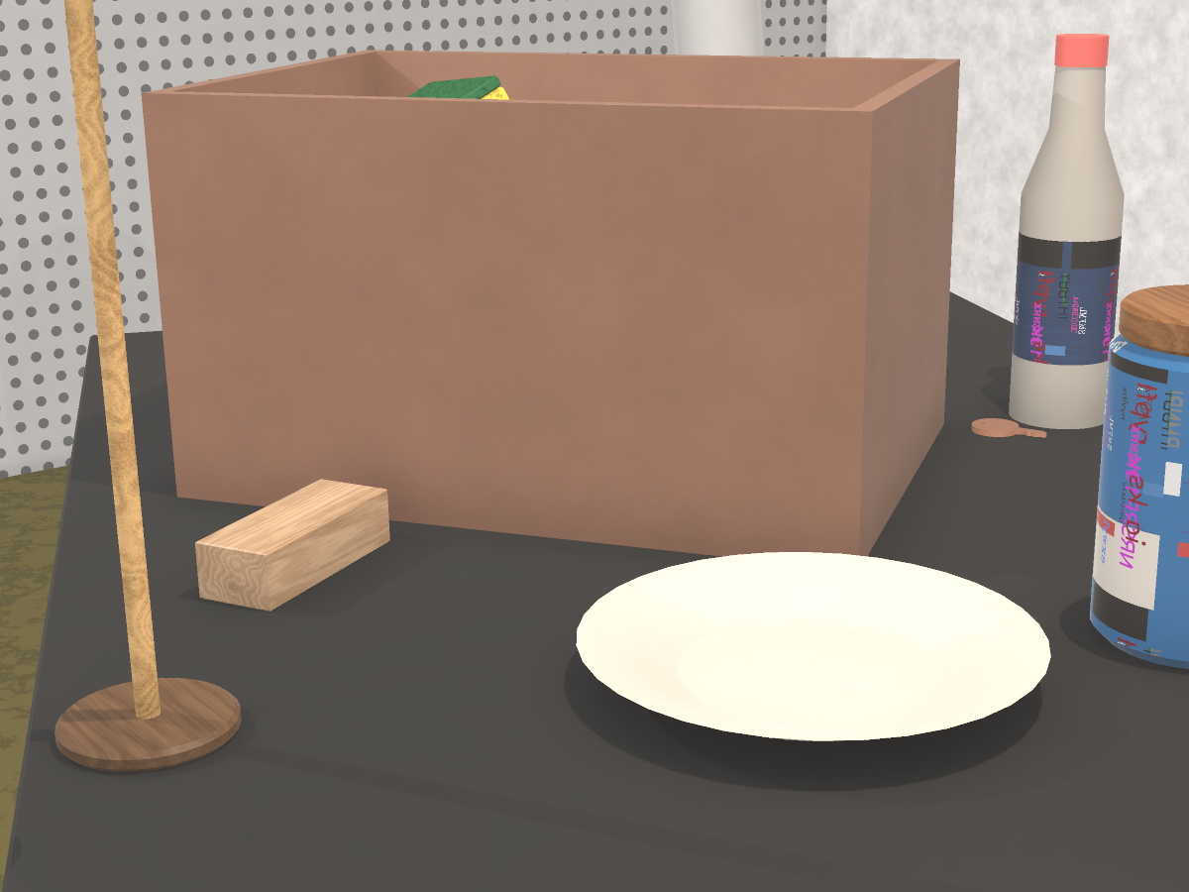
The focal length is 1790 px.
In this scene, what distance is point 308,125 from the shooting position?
89.5 centimetres

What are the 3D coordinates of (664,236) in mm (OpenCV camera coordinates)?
(33, -100, 849)

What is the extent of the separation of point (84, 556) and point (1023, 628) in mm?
462

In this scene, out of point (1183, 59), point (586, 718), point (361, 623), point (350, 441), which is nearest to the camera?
point (586, 718)

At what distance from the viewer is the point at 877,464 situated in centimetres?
88.9

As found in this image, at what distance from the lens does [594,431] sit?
891 millimetres

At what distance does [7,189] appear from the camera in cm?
391.2

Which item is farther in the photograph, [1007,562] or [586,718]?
[1007,562]

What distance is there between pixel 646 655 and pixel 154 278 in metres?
3.590

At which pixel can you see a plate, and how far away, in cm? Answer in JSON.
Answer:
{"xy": [812, 646], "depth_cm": 77.0}

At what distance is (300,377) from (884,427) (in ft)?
0.997

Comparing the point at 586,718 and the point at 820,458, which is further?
the point at 820,458

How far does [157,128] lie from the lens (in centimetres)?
92.5

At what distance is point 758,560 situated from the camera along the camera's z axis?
829mm

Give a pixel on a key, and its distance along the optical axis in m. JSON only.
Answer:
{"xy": [1002, 428], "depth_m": 1.075}

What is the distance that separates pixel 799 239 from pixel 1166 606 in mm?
232

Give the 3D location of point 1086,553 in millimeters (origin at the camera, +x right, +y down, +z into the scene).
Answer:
(243, 53, 883)

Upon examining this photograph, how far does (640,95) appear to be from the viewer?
1.092m

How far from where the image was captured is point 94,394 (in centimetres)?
119.3
